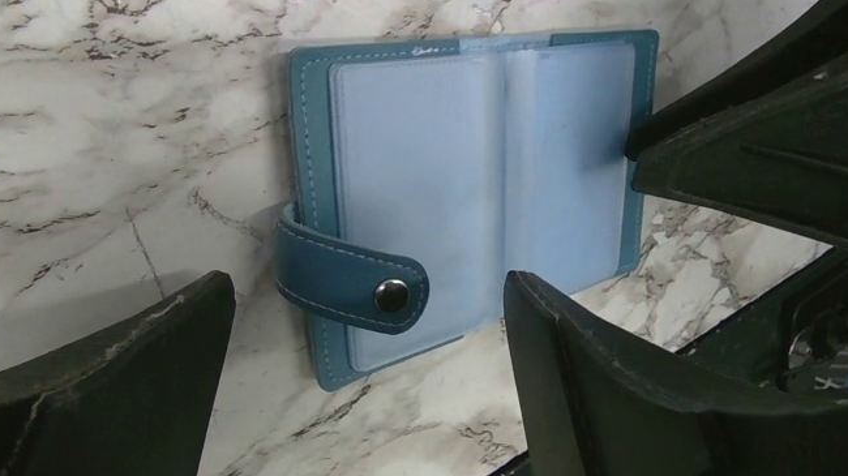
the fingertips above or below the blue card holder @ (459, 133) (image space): below
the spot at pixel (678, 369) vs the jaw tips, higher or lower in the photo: lower
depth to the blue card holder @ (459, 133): 18 centimetres
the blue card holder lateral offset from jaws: right by 3 centimetres
